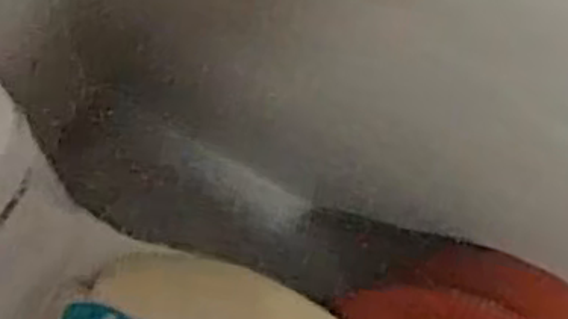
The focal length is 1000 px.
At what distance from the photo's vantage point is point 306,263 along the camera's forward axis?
135.4 cm

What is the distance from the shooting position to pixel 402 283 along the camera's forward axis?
1341mm

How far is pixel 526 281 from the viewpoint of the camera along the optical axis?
1304 millimetres

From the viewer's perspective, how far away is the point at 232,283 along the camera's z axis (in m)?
0.981

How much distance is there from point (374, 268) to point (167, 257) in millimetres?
442

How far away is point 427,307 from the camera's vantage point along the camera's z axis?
4.378 ft

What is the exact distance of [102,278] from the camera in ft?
3.110

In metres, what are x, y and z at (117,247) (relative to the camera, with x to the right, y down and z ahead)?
(-0.166, 0.088, 0.986)

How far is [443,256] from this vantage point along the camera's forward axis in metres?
1.329

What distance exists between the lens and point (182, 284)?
97.2 cm

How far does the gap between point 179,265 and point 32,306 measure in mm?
147

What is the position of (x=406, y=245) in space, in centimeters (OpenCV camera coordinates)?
(15.9, 11.4, 133.5)

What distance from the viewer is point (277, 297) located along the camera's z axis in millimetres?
985

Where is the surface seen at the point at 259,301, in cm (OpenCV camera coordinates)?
(-2.4, 14.0, 98.2)
